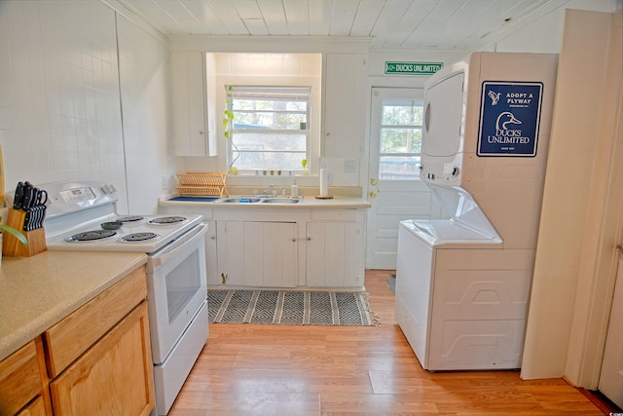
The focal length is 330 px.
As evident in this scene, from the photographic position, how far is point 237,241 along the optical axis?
306cm

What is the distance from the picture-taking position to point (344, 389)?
1.87 meters

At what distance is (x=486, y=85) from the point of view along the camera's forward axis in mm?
1743

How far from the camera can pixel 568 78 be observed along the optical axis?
1.72m

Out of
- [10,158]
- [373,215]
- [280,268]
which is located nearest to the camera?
[10,158]

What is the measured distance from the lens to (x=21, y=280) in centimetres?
116

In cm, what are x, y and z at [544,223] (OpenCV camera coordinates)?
(130, 9, 183)

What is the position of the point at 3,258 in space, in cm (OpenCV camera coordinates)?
(-128, 21, 137)

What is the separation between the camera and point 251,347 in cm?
227

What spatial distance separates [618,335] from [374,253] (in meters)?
2.19

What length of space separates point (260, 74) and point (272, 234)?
1.66 metres

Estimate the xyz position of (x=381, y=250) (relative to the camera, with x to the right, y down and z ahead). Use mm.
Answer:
(789, 486, 3736)

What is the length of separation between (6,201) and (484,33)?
3.57 m

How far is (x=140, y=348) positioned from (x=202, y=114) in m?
2.30

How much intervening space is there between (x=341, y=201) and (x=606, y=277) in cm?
196

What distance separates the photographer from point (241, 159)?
356 centimetres

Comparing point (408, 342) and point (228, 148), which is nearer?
point (408, 342)

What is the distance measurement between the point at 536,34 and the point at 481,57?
3.77ft

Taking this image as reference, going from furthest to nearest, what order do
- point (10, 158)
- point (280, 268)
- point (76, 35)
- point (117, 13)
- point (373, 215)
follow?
point (373, 215) > point (280, 268) > point (117, 13) > point (76, 35) > point (10, 158)

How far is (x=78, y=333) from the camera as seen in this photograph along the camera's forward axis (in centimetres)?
106

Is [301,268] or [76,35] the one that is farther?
[301,268]

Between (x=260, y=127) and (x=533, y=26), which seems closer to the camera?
(x=533, y=26)

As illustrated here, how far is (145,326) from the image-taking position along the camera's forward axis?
1485 mm
